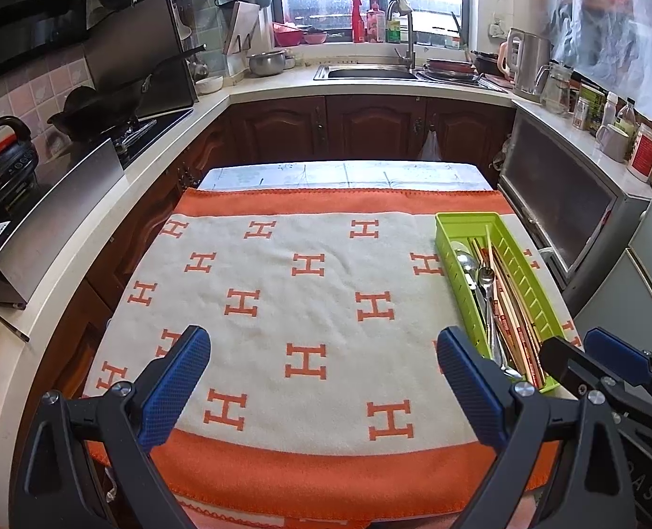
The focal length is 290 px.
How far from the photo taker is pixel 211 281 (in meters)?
0.390

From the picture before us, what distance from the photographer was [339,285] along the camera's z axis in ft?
1.244

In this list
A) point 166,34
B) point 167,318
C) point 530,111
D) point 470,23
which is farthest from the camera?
point 470,23

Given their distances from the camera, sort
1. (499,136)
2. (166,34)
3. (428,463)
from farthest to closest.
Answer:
(499,136)
(166,34)
(428,463)

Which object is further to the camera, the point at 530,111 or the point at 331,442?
the point at 530,111

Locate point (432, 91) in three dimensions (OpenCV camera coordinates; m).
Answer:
(0.362, -0.574, 0.809)

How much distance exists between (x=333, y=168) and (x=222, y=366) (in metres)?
0.461

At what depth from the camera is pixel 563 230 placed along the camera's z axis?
63.4cm

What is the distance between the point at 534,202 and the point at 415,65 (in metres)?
0.867

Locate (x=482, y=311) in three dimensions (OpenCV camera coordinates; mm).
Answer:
(190, 60, 318)

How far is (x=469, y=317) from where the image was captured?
30.6 centimetres

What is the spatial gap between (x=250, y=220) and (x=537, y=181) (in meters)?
0.884

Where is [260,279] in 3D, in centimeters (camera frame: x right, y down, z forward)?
(-8.9, 2.1, 39.1)

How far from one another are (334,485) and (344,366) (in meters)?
0.130

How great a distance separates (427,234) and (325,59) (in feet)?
3.912

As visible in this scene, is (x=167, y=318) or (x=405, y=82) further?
(x=405, y=82)

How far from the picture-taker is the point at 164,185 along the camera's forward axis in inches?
21.99

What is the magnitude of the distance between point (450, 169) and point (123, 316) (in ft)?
2.266

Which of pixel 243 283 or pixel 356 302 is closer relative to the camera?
pixel 356 302

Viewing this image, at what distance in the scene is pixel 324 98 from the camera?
0.854 meters

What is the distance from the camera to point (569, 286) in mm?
613

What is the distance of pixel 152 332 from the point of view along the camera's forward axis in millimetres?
330

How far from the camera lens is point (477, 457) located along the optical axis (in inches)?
8.33
